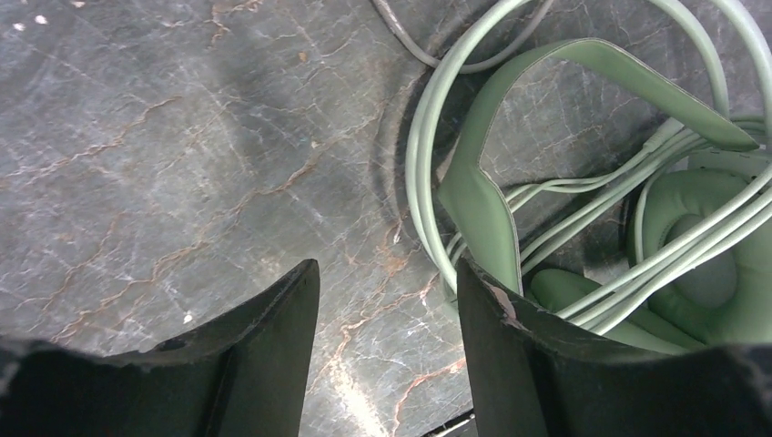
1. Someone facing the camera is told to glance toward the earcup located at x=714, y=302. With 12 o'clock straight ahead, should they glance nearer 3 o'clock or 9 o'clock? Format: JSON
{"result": "9 o'clock"}
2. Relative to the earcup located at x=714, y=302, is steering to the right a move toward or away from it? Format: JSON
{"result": "toward"}
